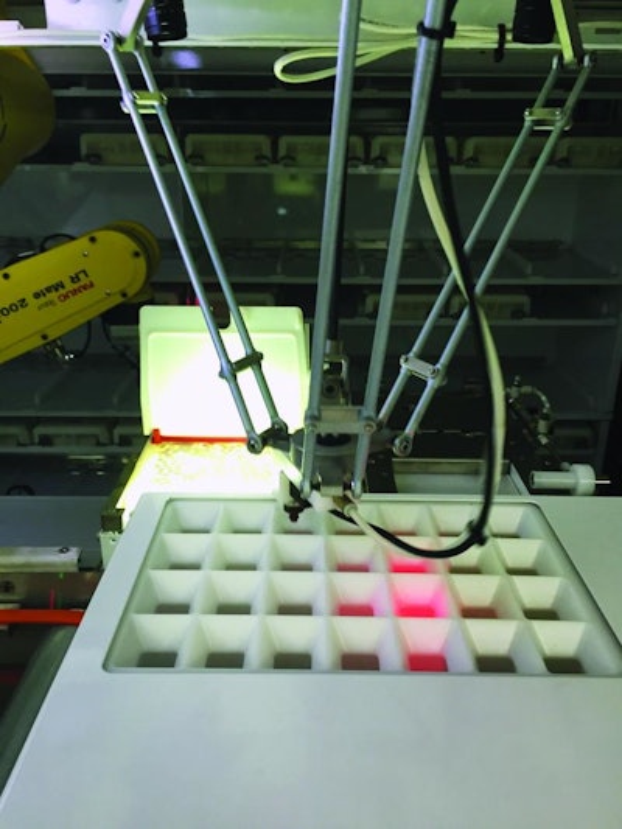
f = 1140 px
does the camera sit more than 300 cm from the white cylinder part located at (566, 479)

No.

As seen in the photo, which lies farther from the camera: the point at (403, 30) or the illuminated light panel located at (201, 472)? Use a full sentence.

Between the point at (403, 30) and the illuminated light panel located at (201, 472), the object deeper in the scene is the illuminated light panel located at (201, 472).

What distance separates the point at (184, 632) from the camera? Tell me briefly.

The point at (184, 632) sits 117 cm from the camera.

